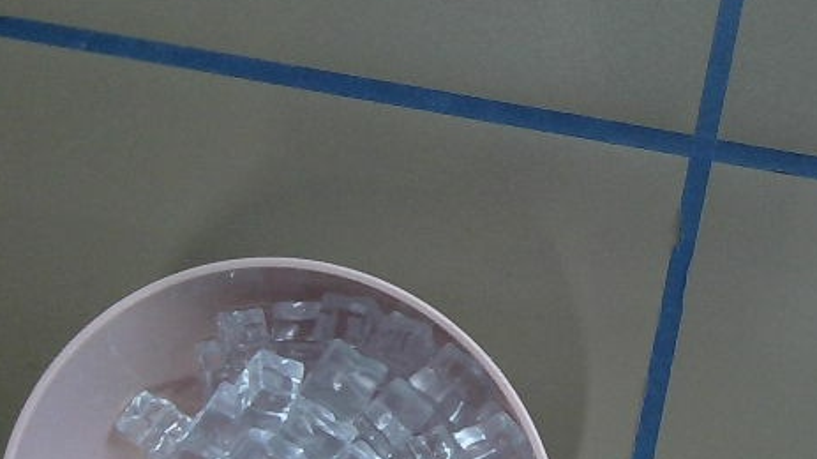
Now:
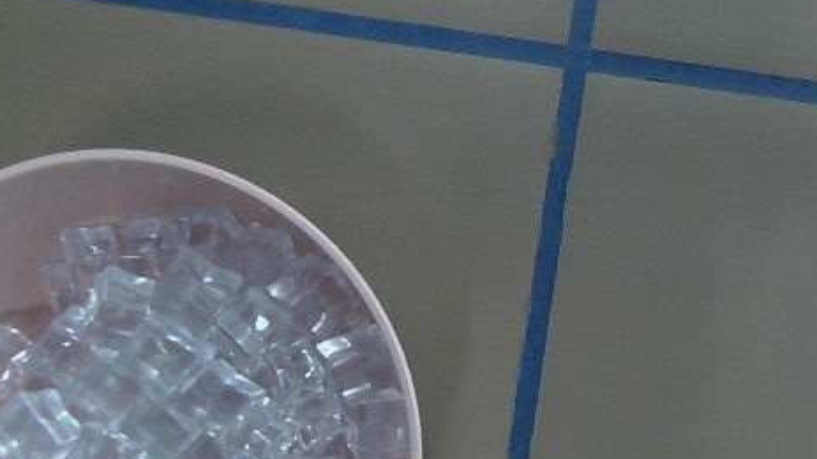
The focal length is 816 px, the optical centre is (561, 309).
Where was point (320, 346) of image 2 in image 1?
[457, 436]
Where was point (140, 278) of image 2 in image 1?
[286, 359]
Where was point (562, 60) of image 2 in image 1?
[688, 149]
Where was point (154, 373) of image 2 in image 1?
[299, 452]
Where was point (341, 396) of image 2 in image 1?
out of view
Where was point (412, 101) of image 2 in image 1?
[539, 185]
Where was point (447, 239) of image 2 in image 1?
[568, 320]
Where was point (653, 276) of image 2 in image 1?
[769, 364]
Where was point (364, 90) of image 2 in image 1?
[494, 173]
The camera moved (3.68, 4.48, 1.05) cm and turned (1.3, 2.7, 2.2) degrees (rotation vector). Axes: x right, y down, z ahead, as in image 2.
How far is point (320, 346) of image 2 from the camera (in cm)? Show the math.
In image 1: (457, 436)
Lens distortion: small
Without the rotation = (457, 436) rotated by (-1.3, -2.7, -2.2) degrees = (423, 461)
Disparity in y = 461 - 346 = 115 px
Pixels from centre = 461 - 309 = 152 px
Depth = (focal length * move down - pixels from centre * move ahead) / disparity = (816 * 4.48 - 152 * 1.05) / 115 = (3655.68 - 159.6) / 115 = 3496.08 / 115 = 30.4 cm
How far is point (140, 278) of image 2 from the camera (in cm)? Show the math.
In image 1: (286, 359)
Lens distortion: small
Without the rotation = (286, 359) rotated by (-1.3, -2.7, -2.2) degrees = (244, 390)
Disparity in y = 390 - 278 = 112 px
Pixels from centre = 390 - 309 = 81 px
Depth = (focal length * move down - pixels from centre * move ahead) / disparity = (816 * 4.48 - 81 * 1.05) / 112 = (3655.68 - 85.05) / 112 = 3570.63 / 112 = 31.9 cm
